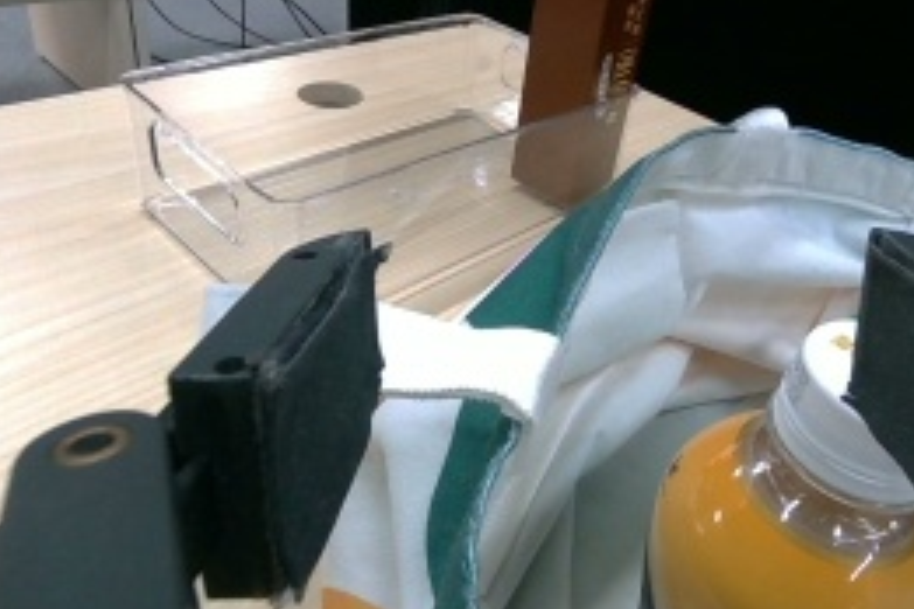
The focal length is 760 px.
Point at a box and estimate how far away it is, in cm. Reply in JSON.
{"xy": [341, 131], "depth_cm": 52.4}
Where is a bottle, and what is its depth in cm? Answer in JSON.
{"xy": [800, 551], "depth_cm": 13.7}
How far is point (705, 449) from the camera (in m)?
0.161
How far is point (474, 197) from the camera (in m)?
0.403
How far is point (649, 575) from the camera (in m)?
0.163
